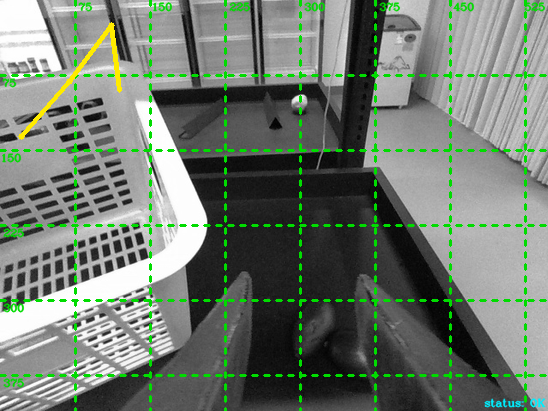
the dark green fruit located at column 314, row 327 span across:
5 centimeters
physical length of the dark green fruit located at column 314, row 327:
9 centimeters
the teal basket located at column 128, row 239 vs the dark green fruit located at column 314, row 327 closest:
the teal basket
